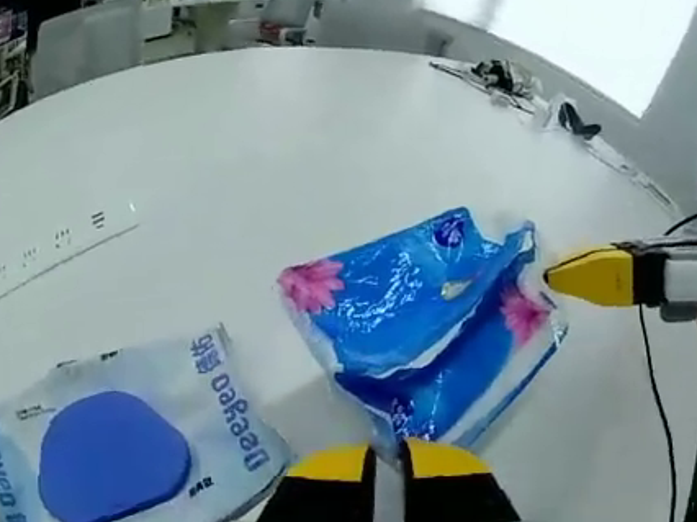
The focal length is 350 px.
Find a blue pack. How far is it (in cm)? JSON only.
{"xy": [419, 318], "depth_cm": 14.7}
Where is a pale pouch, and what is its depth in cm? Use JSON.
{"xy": [228, 434], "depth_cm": 15.9}
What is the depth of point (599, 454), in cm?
22.5
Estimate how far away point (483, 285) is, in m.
0.17
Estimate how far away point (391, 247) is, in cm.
16.6
